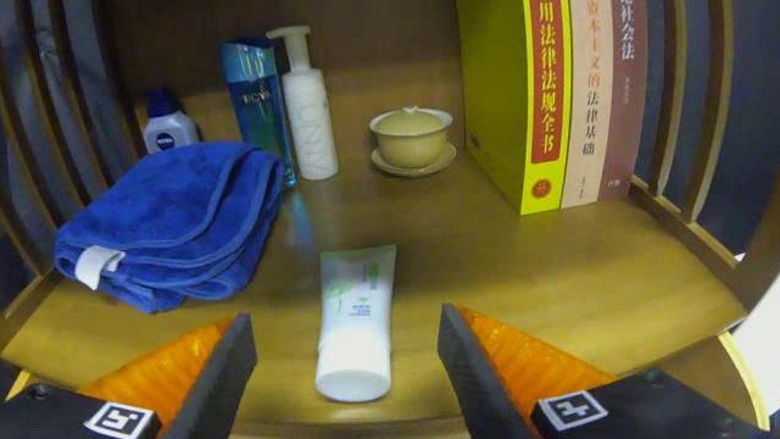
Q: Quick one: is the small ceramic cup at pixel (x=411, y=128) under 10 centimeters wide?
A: Yes.
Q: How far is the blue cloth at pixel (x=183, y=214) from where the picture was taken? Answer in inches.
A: 11.1
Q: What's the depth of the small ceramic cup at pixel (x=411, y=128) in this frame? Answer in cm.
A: 38.7
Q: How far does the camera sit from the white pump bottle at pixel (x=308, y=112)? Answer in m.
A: 0.419
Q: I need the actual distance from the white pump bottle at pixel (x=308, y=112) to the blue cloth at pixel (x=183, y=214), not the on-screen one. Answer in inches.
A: 7.6
